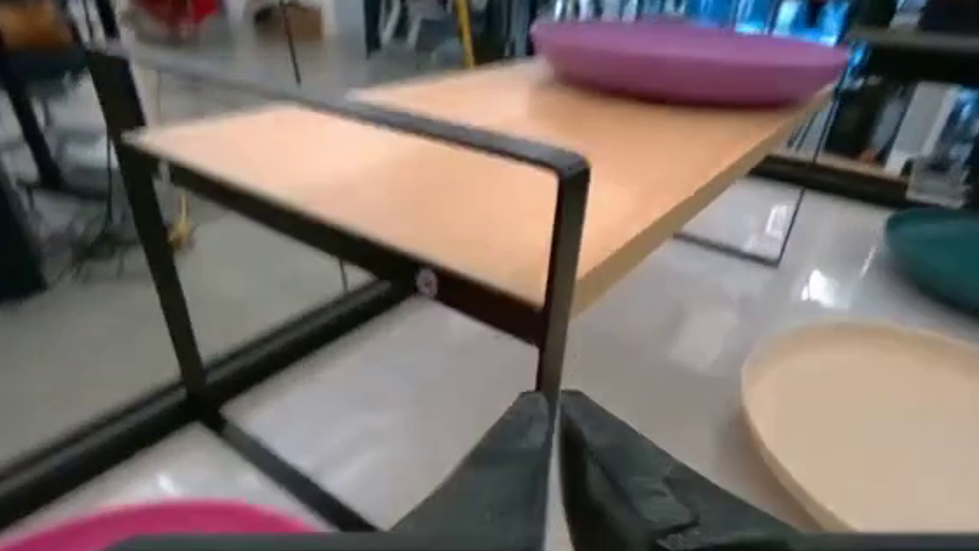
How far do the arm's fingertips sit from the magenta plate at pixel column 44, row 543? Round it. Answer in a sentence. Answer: The separation between the fingertips and the magenta plate at pixel column 44, row 543 measures 0.23 meters.
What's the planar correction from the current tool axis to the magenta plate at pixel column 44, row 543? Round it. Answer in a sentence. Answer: It's 0.19 meters left and 0.10 meters down in the gripper's frame.
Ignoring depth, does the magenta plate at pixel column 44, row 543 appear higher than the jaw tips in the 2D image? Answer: No.
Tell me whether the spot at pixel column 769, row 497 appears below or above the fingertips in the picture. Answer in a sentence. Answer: In the picture, the spot at pixel column 769, row 497 is below the fingertips.
